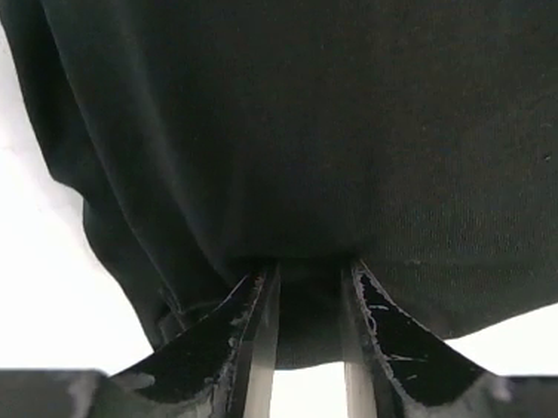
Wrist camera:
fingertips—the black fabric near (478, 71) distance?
6.4 cm

